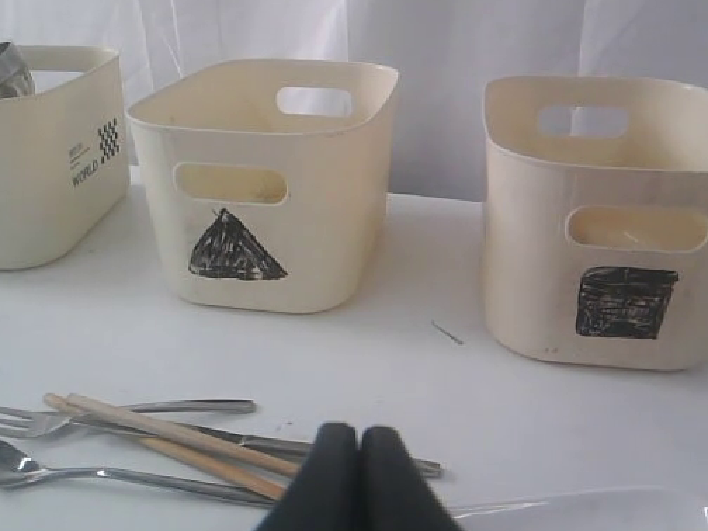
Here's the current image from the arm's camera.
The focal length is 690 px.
(1) If this photo were printed mirror-reversed across a two-page spread, which page would the chopstick located at <177, 451> be on, right or left?
a: left
b: right
Solution: b
(2) If a marble started at the chopstick located at <177, 451> and rolled straight toward the right edge of the photo, would it cross the photo's centre line?
a: yes
b: no
Solution: a
